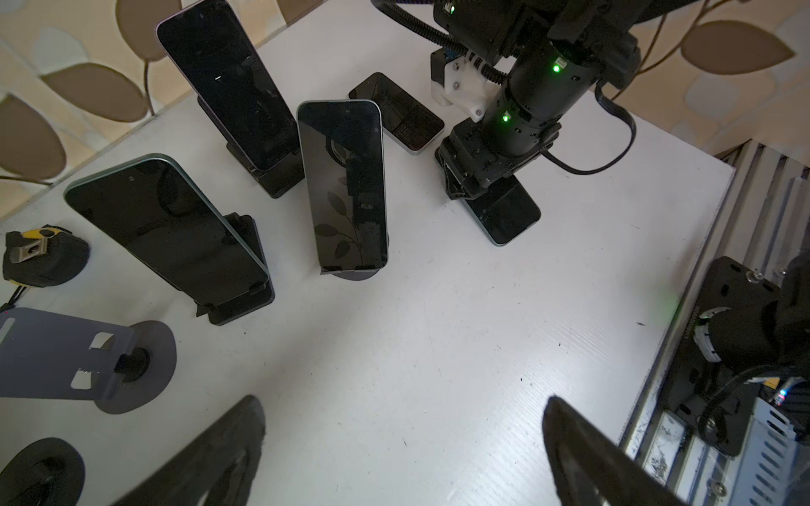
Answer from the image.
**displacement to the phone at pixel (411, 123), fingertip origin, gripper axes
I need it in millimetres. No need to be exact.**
16mm to the right, 59mm up and 386mm forward.

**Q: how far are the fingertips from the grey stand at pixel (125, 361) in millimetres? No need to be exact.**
About 314mm from the grey stand at pixel (125, 361).

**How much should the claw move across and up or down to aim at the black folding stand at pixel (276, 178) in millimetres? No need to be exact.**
Slide 165mm to the left and 1mm up.

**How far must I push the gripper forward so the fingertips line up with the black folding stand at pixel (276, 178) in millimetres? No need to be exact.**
About 318mm.

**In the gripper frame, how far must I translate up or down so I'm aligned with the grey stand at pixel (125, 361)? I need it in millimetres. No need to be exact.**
Shift 116mm down.

